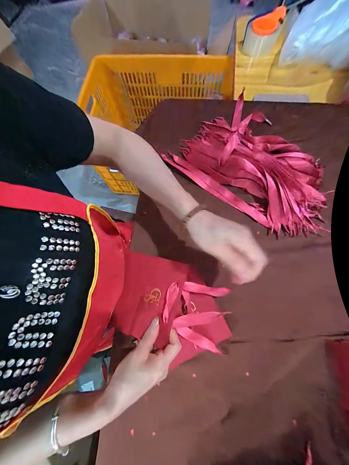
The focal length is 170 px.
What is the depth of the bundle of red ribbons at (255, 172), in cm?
37.9
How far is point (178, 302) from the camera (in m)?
0.273
